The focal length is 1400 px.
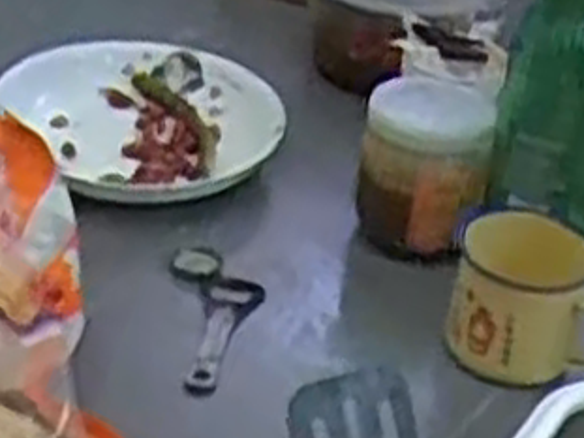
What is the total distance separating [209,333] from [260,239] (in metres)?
0.085

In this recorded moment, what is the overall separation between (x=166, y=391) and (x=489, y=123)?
233mm

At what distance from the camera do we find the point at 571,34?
73.4cm

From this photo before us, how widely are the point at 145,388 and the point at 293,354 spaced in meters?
0.087

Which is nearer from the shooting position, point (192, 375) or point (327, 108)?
point (192, 375)

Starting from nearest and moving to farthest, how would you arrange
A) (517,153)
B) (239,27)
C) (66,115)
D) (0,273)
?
(0,273), (517,153), (66,115), (239,27)

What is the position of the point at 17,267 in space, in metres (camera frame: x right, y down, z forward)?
(-0.134, 0.024, 0.699)

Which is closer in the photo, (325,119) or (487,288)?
(487,288)

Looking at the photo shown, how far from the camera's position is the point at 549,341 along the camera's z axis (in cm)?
71.1

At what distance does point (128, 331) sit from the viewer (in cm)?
72.8

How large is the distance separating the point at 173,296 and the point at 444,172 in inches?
6.51

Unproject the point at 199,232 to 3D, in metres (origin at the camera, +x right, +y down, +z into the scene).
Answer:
(-0.052, 0.007, 0.802)

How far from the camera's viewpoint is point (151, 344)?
72.6 cm

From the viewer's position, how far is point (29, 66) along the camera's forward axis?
889 mm

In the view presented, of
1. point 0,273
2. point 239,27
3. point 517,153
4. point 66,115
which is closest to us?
point 0,273

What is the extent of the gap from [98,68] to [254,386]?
0.984 feet

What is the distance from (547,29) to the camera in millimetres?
734

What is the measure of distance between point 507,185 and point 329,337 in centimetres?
13.3

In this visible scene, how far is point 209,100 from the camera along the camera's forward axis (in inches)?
35.74

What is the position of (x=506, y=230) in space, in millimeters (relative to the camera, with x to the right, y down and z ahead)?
(113, 6, 734)

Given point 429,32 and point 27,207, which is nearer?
point 27,207

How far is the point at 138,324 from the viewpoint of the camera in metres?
0.735

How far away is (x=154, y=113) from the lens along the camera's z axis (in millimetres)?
912
